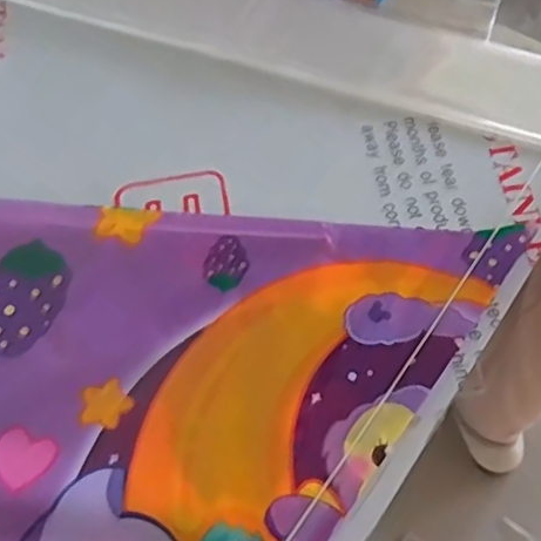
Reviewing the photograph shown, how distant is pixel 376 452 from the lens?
460 millimetres

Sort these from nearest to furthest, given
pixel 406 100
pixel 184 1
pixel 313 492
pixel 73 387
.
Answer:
pixel 313 492 < pixel 73 387 < pixel 406 100 < pixel 184 1

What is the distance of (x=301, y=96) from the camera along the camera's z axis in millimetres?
600

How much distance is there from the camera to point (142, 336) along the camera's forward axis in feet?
1.70

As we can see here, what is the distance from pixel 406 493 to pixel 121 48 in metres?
0.61

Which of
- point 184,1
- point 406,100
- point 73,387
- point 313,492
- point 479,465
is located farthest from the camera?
point 479,465

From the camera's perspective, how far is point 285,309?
0.51 m

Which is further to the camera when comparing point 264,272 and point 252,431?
point 264,272

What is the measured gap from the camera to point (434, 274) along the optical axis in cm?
51.4

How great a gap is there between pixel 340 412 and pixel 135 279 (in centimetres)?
19.0

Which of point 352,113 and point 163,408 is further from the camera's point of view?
point 352,113

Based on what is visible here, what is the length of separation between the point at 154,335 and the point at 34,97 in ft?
0.87

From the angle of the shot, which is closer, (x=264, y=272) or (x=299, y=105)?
(x=264, y=272)

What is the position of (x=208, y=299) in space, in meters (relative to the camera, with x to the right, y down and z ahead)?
(-0.047, 0.022, 0.526)

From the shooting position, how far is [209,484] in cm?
46.2

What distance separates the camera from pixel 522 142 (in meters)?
0.56

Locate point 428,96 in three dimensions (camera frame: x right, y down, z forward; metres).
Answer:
(0.139, -0.152, 0.585)

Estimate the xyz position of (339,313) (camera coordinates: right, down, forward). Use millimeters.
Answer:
(52, 33, 507)

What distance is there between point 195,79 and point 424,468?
54.5cm

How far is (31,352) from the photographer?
520 millimetres

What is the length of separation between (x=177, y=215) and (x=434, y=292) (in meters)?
0.21

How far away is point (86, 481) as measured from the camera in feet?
1.54

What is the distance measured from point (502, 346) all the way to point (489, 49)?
0.28m
